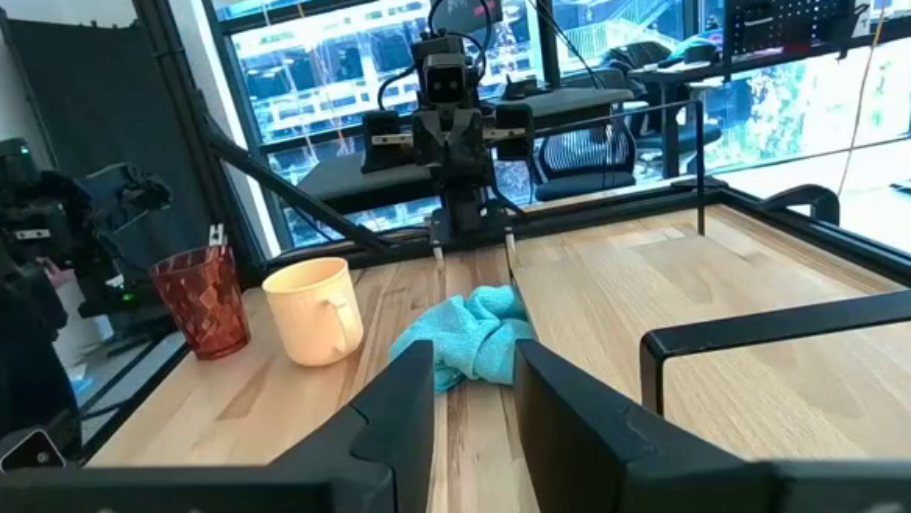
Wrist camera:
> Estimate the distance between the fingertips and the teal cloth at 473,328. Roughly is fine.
approx. 32 centimeters
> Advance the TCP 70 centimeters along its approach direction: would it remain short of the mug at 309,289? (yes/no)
no
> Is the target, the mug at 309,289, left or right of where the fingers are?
left
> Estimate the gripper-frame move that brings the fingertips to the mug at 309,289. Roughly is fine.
left: 13 centimeters, down: 12 centimeters, forward: 34 centimeters
